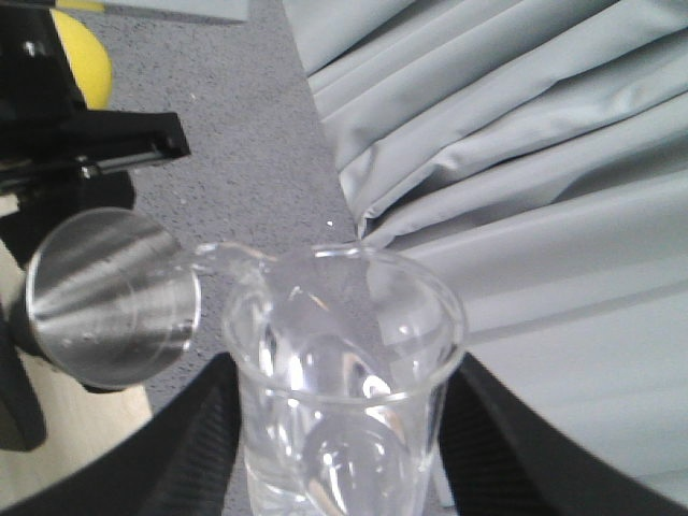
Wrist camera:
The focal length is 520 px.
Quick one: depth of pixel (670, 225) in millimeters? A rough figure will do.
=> 453
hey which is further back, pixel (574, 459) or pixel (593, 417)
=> pixel (593, 417)
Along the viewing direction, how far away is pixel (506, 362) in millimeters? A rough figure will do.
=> 565
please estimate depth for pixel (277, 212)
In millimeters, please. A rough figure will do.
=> 497
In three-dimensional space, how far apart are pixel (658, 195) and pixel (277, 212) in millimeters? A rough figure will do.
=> 329
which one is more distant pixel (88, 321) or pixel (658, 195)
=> pixel (658, 195)
